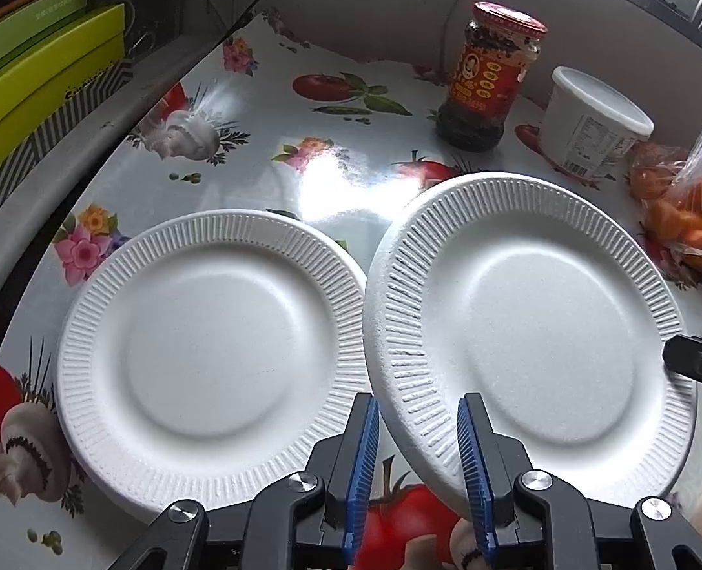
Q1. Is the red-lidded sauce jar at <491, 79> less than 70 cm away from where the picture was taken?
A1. Yes

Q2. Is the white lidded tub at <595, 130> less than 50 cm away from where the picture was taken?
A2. Yes

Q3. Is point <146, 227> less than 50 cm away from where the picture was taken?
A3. Yes

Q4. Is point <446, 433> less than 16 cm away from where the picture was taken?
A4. Yes

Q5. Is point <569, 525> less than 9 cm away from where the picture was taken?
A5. Yes

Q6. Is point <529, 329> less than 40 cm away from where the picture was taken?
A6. Yes

